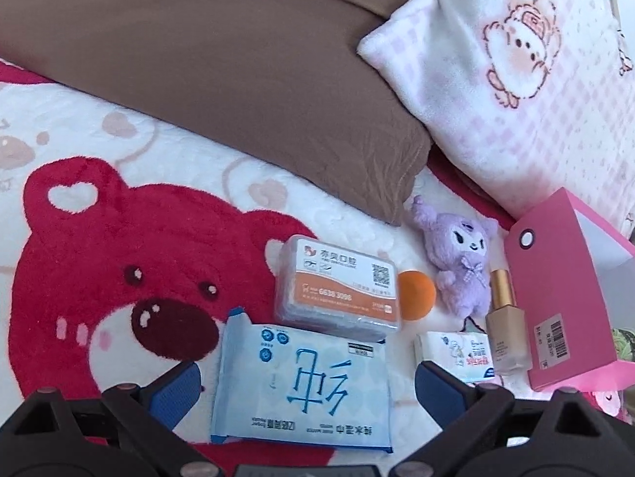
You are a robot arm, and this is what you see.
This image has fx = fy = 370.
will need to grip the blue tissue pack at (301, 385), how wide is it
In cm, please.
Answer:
7.0
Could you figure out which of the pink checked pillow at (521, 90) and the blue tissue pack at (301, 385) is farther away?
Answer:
pink checked pillow
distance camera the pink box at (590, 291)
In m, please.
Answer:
0.273
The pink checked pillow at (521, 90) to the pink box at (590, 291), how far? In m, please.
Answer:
0.204
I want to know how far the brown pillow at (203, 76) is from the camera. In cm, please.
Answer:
24.9
